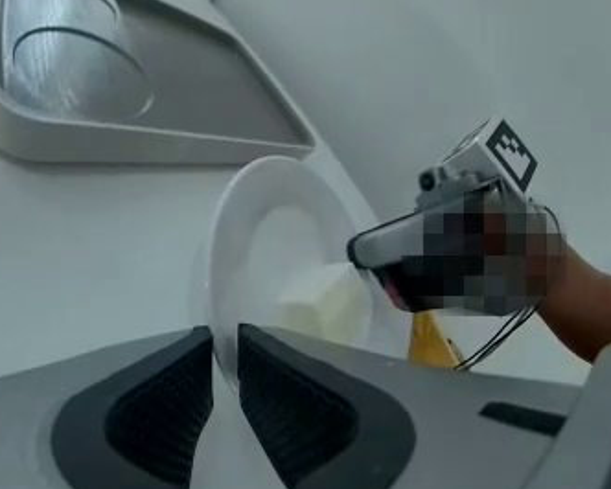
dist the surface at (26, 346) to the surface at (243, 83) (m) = 0.32
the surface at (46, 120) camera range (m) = 0.07
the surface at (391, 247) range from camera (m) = 0.20
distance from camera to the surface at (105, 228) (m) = 0.11
